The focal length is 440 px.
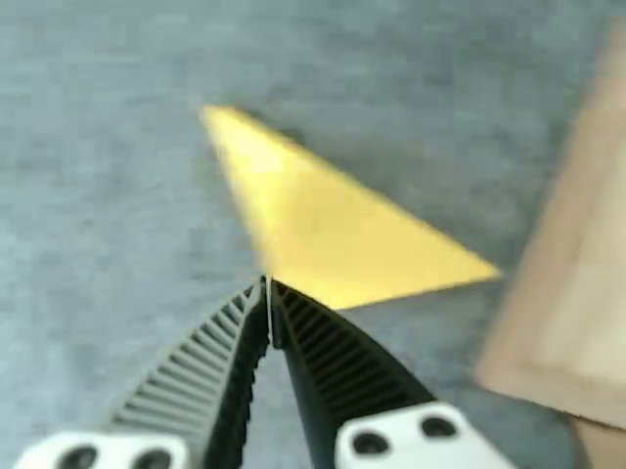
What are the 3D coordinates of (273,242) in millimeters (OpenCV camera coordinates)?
(-9, 4, 132)

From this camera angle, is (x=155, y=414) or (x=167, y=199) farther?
(x=167, y=199)

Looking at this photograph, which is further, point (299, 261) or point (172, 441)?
point (299, 261)

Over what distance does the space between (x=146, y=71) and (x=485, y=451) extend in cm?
11.1

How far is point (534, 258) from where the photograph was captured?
13.3 centimetres

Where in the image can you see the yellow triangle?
(333, 234)

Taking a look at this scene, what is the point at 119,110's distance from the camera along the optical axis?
0.118 meters

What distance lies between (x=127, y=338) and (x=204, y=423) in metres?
0.074

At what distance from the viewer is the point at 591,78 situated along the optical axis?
115 mm

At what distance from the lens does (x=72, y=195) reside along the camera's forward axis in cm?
12.6

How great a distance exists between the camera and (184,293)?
136 millimetres

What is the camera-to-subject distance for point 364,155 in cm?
12.2

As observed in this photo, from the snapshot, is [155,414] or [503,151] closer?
[155,414]

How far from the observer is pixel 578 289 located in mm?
135

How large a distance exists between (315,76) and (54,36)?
66mm

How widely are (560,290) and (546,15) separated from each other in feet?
0.255

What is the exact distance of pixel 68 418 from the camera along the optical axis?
0.501ft

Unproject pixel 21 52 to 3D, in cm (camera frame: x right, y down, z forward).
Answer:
(-7.2, -4.5, 11.3)
